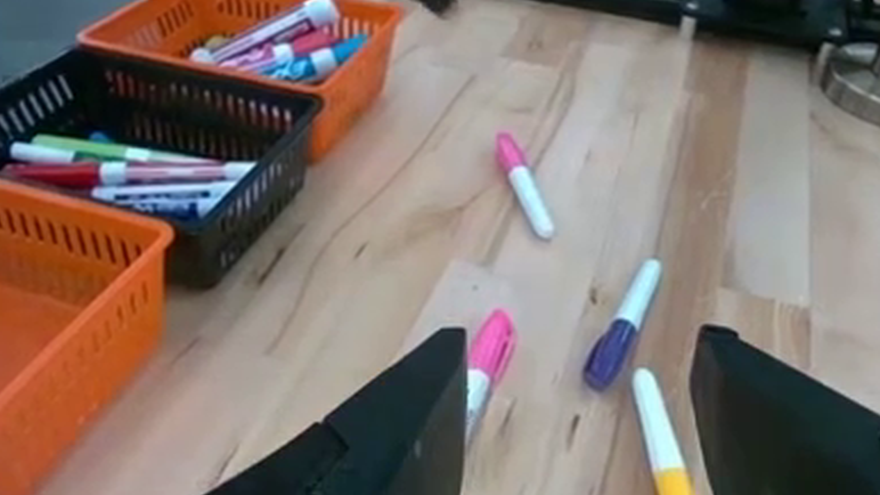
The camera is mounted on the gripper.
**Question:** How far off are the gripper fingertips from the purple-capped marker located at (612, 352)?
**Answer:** The gap is 21 cm.

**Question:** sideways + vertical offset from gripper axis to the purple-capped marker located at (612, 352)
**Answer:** Move the gripper 3 cm right and 10 cm down.

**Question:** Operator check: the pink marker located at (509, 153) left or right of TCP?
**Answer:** Left.

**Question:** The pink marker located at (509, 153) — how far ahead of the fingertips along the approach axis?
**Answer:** Around 32 cm forward.

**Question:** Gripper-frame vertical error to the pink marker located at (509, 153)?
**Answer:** The up/down offset of the pink marker located at (509, 153) from the tool axis, in the tool frame, is 4 cm down.

